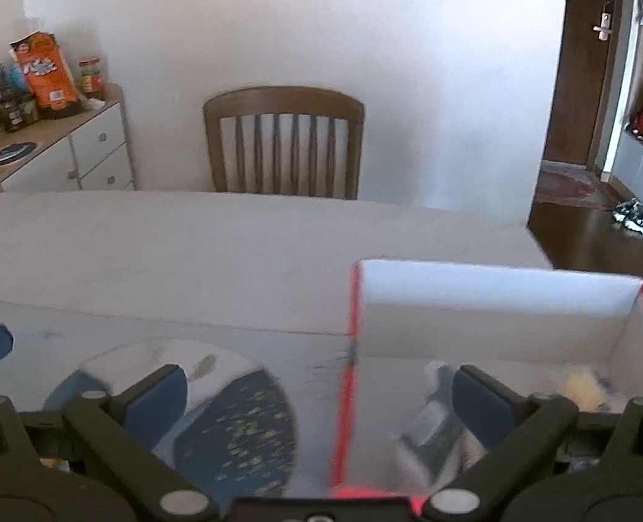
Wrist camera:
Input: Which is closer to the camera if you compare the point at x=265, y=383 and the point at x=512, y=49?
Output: The point at x=265, y=383
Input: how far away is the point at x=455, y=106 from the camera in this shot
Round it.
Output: 122 cm
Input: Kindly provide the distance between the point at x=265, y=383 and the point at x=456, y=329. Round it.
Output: 18 cm
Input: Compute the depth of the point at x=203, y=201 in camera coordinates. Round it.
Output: 70 cm
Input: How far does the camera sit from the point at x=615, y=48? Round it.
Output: 231 cm
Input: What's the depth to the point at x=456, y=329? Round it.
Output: 40 cm
